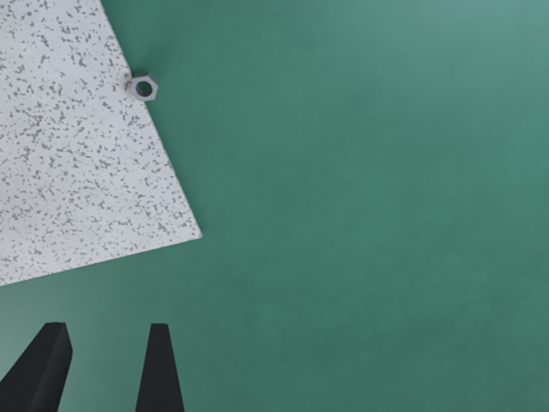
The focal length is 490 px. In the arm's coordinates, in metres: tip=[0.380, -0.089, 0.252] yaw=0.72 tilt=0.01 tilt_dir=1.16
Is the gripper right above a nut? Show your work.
Nut: at (141, 93)
Going straight down, the gripper lands at: (163, 106)
Offset right in the picture ≈ -0.011 m
Offset up in the picture ≈ 0.011 m
Picture right, in the arm's axes = (cos(yaw), sin(yaw)) = (cos(0.72), sin(0.72)) = (0.752, 0.659)
Picture up, in the arm's axes = (-sin(yaw), cos(yaw)) = (-0.659, 0.752)
Move = offset right * picture right + offset up * picture up = -0.011 * (0.752, 0.659) + 0.011 * (-0.659, 0.752) = (-0.016, 0.001) m
Target = tip + move = (0.380, -0.089) + (-0.016, 0.001) = (0.364, -0.088) m
Length of the move = sqrt((-0.016)^2 + 0.001^2) = 0.016 m
Lined up (within 0.02 m)? 0.016 < 0.02, so yes
